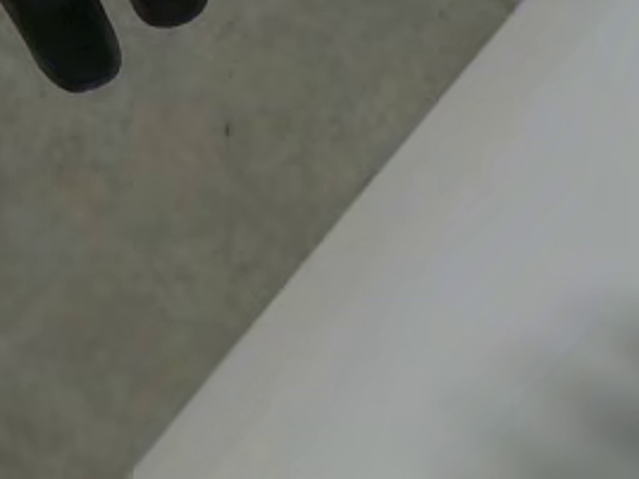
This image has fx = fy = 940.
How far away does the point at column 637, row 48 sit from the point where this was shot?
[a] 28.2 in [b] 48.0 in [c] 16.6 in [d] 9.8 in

c

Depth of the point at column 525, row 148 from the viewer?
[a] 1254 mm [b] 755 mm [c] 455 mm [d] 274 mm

c

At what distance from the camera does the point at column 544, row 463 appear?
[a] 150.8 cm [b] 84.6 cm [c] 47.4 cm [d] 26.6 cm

d

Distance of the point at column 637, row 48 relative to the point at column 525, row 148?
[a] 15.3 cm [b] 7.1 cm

b

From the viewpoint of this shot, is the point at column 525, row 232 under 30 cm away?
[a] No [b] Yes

a

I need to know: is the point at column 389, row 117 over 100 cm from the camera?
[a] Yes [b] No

b

